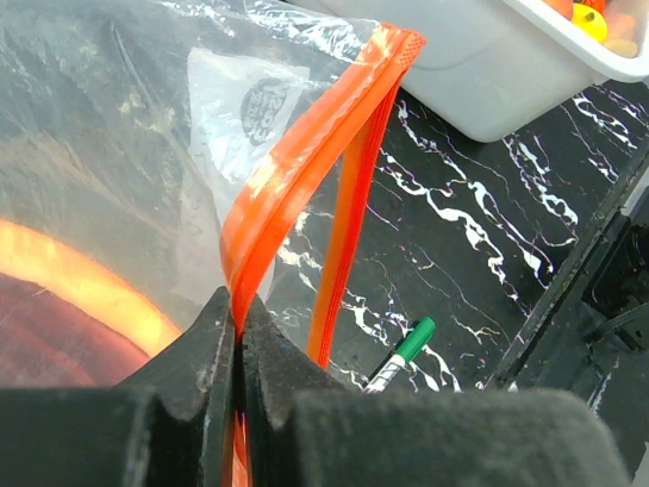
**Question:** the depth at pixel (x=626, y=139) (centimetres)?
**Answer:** 62.1 centimetres

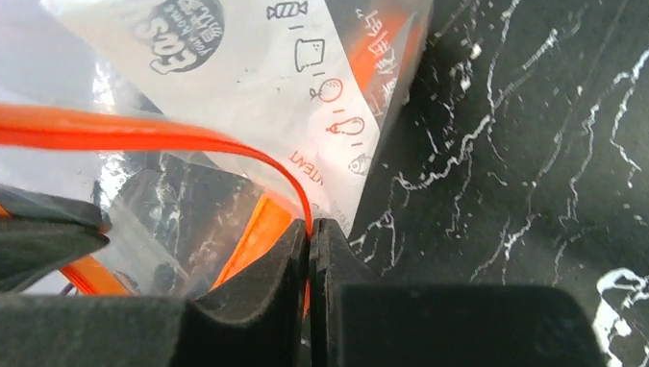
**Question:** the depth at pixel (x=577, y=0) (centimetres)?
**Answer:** 23.5 centimetres

